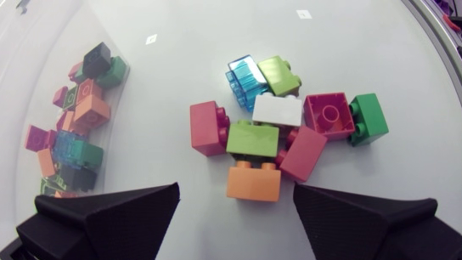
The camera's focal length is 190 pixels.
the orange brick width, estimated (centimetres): 1.9
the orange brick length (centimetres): 3.1
